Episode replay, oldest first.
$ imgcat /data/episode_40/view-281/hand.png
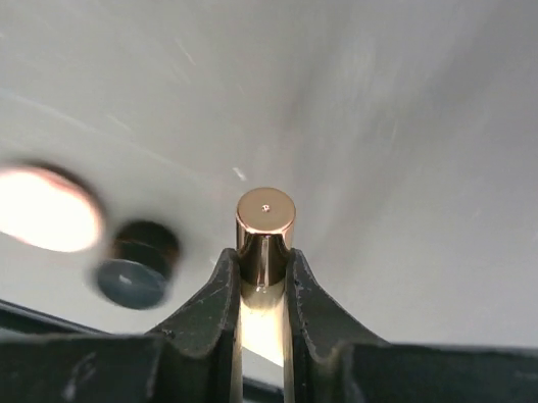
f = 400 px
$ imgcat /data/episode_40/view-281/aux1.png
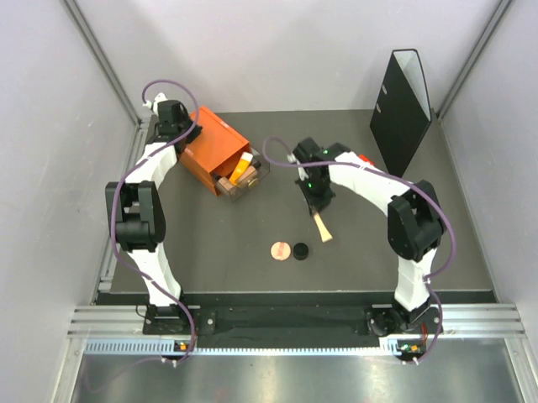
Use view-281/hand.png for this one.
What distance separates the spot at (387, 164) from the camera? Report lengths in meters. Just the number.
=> 0.201
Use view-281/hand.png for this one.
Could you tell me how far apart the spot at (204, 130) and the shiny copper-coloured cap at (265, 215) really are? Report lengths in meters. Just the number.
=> 0.097
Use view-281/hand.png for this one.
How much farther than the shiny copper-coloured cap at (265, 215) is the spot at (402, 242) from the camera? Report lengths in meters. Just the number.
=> 0.119
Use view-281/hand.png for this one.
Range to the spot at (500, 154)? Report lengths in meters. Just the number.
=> 0.191
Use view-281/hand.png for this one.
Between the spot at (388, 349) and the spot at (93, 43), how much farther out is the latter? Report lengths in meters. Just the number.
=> 0.142
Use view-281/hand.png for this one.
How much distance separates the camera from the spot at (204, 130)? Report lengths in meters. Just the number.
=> 0.197
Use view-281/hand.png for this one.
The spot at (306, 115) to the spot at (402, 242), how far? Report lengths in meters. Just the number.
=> 0.099
